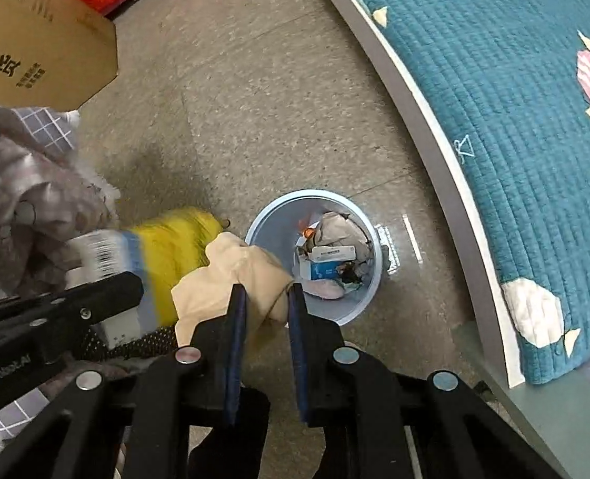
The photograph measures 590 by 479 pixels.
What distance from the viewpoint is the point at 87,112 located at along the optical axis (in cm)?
108.0

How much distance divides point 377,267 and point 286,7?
87.9 cm

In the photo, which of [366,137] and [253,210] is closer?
[366,137]

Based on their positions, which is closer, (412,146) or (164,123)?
(412,146)

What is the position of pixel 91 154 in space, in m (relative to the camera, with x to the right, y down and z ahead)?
(-0.785, -0.319, 1.049)

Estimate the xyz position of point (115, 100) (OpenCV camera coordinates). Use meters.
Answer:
(-0.691, -0.534, 1.033)

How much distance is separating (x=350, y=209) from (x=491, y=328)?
0.302 meters

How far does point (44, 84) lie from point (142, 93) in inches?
17.42

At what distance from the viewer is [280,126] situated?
2.797 ft

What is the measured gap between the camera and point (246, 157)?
87.4 centimetres

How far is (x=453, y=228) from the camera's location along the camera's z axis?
1.491ft

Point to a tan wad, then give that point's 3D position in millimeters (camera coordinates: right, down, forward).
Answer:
[233,272], at (-24, 13, 125)

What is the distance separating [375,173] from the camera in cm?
78.4

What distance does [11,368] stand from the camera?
6.1cm

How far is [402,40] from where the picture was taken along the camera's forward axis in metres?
0.363

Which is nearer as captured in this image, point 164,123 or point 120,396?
point 120,396

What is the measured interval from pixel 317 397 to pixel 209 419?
1.04 inches

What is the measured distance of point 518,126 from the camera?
31.1 cm
